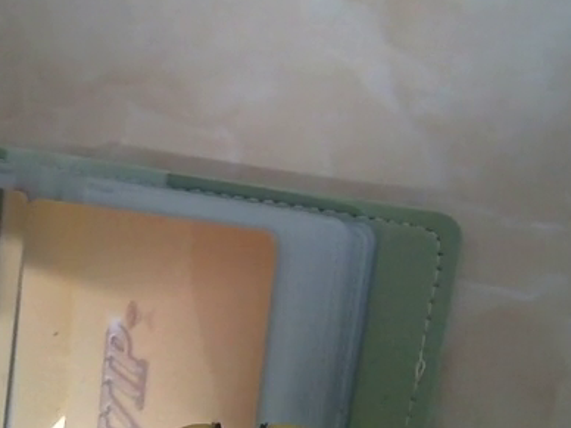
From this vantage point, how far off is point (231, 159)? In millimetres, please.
118 millimetres
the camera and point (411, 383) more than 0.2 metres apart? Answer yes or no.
No
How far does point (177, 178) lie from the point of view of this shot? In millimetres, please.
120 millimetres
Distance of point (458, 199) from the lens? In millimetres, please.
107 millimetres
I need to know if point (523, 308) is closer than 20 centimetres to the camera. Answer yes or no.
Yes
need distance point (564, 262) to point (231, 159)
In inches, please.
2.5 inches
